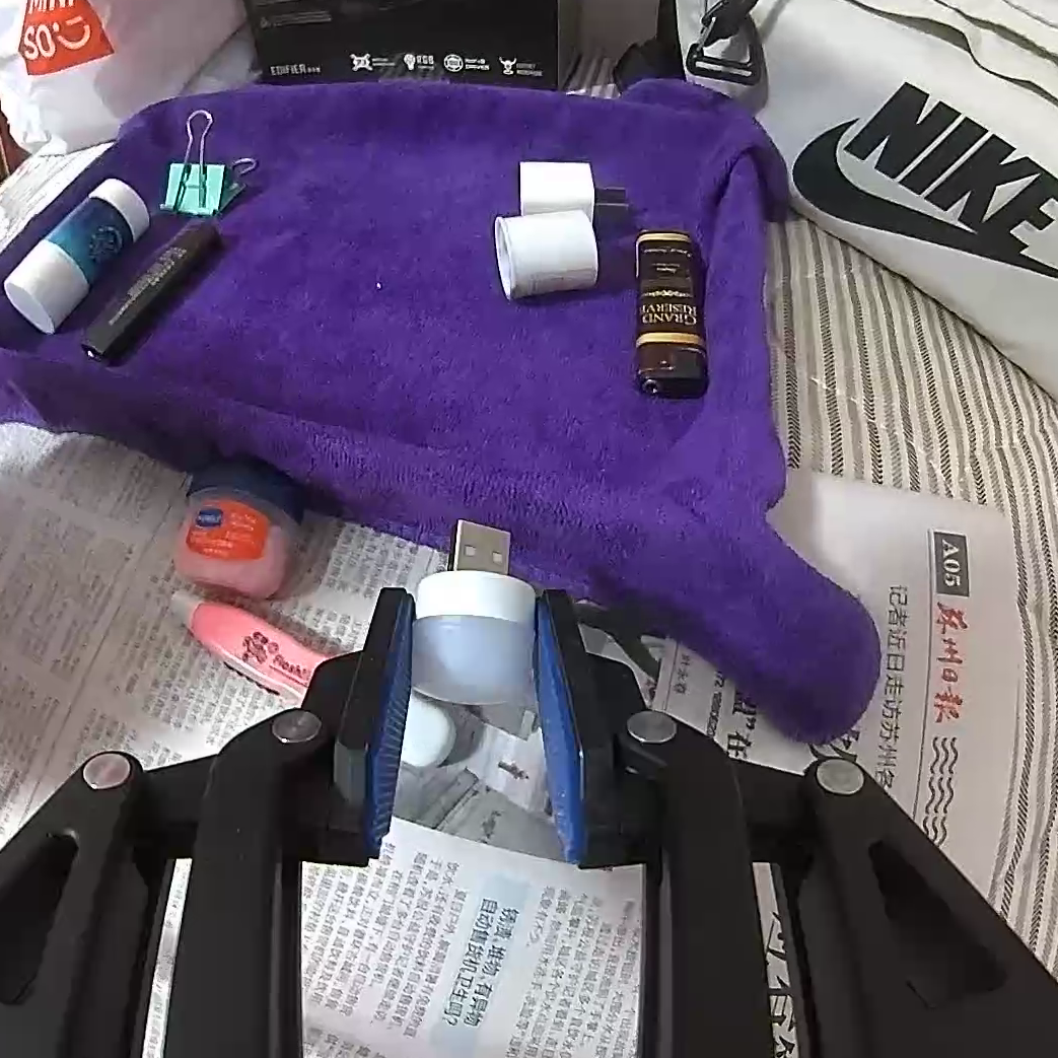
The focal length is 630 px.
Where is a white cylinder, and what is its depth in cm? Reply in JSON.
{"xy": [542, 252], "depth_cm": 20.3}
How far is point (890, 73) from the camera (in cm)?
16.3
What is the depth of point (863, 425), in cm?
18.7
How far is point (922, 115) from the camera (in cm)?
16.2
